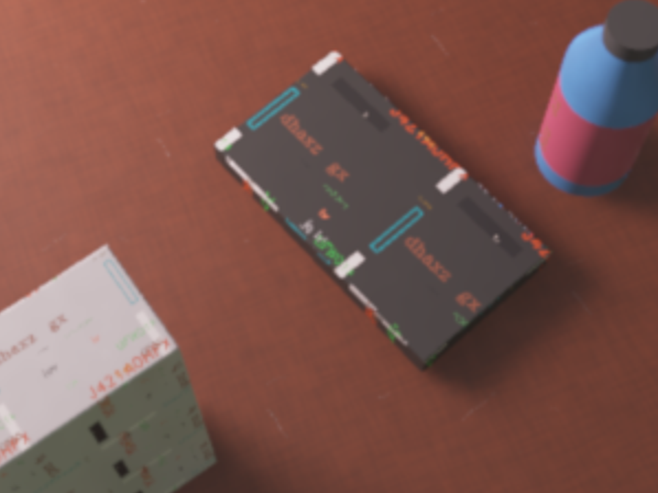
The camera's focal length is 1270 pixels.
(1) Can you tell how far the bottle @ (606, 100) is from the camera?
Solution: About 676mm
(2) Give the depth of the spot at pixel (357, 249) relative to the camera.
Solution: About 736mm
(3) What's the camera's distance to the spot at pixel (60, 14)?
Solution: About 823mm
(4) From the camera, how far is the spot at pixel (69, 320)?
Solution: About 526mm
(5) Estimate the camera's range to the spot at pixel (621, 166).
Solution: About 742mm
